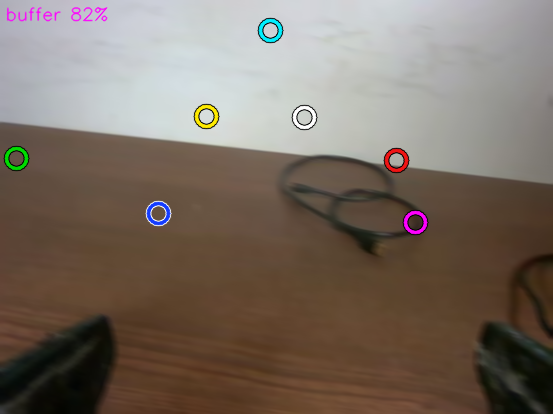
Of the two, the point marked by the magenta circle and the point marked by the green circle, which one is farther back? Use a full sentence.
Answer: Between the point marked by the magenta circle and the point marked by the green circle, the one lying at greater depth is the point marked by the green circle.
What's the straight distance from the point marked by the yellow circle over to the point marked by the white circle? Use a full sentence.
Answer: A straight line from the point marked by the yellow circle to the point marked by the white circle would be 15.9 cm long.
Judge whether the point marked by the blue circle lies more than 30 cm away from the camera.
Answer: yes
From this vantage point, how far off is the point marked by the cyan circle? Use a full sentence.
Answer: The depth of the point marked by the cyan circle is 53.4 cm.
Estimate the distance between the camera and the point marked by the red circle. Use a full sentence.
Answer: The z-distance from the camera to the point marked by the red circle is 60.9 cm.
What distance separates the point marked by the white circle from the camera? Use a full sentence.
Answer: Looking through the camera, the point marked by the white circle is about 59.3 cm away.
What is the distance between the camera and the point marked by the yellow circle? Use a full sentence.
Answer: The estimated depth of the point marked by the yellow circle from the camera is 61.4 cm.
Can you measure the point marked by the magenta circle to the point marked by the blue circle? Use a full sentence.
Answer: The distance of the point marked by the magenta circle from the point marked by the blue circle is about 31.6 cm.
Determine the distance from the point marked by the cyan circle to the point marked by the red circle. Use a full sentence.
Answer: The direct distance between the point marked by the cyan circle and the point marked by the red circle works out to 28.3 cm.
